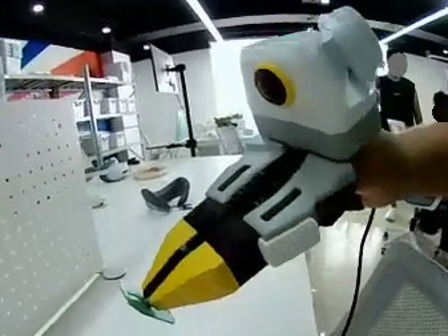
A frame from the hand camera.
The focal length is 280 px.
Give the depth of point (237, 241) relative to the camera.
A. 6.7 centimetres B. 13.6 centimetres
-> B.
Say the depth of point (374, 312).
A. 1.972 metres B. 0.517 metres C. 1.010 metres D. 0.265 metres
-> D.
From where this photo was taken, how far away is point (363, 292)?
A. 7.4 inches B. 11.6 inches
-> B.
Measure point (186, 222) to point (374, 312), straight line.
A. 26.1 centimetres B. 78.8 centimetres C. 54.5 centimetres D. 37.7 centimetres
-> A.
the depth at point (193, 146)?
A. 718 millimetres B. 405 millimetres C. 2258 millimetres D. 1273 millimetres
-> C.
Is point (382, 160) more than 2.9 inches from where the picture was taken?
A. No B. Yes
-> B.
